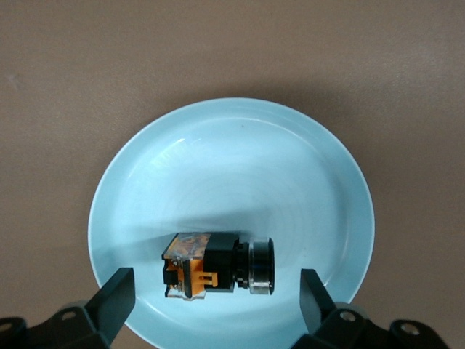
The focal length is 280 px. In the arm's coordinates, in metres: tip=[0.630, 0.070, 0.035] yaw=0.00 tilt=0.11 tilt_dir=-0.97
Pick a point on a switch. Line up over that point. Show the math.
Switch: at (217, 263)
Going straight down, the gripper lands at: (217, 284)
Gap right in the image ~ 0.001 m
Gap up in the image ~ 0.012 m
Image right, in the arm's axes = (cos(yaw), sin(yaw)) = (cos(0.00), sin(0.00)) = (1.000, 0.000)
Image up, in the arm's axes = (-sin(yaw), cos(yaw)) = (0.000, 1.000)
Move = gap right * image right + gap up * image up = 0.001 * (1.000, 0.000) + 0.012 * (0.000, 1.000) = (0.001, 0.012) m
Goal = tip + move = (0.630, 0.070) + (0.001, 0.012) = (0.631, 0.082) m
Distance to move = sqrt(0.001**2 + 0.012**2) = 0.012 m
Lined up already (within 0.02 m)? 0.012 < 0.02, so yes
